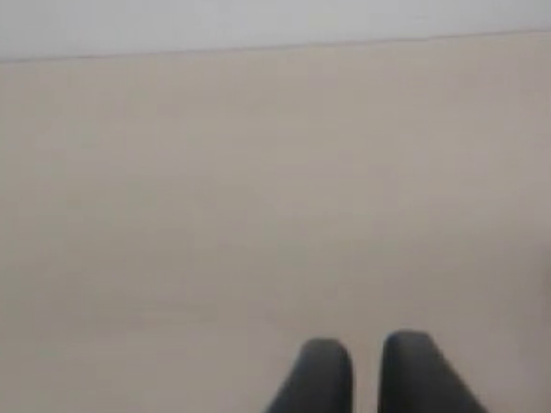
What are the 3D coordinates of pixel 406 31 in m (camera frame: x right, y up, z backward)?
(0.094, 0.126, -0.661)

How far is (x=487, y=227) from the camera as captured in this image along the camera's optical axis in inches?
18.09

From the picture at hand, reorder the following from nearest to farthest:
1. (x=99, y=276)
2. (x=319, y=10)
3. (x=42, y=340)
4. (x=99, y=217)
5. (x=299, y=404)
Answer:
(x=299, y=404) → (x=42, y=340) → (x=99, y=276) → (x=99, y=217) → (x=319, y=10)

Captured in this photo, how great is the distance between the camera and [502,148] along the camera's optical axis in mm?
523

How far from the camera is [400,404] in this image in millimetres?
96

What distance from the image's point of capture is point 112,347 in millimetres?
411

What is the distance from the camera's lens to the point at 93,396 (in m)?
0.39

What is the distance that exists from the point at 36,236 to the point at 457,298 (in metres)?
0.22

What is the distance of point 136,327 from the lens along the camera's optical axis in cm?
42.2

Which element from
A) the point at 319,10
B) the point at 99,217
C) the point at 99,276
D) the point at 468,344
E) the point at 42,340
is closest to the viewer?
the point at 468,344

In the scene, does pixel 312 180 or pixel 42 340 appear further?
pixel 312 180

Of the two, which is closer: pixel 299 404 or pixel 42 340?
pixel 299 404

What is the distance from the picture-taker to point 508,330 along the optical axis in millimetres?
393

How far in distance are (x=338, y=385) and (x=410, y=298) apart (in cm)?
32.2

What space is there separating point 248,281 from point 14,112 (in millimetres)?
252

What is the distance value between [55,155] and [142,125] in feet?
0.18

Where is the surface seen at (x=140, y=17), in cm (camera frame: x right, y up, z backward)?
(-9.3, 13.2, -66.1)

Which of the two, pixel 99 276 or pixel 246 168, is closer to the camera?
pixel 99 276

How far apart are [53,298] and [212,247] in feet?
0.26

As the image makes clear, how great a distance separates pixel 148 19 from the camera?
2.172 feet

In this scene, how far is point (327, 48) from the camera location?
26.10 inches

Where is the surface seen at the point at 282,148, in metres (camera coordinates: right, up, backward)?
(0.004, 0.034, -0.547)
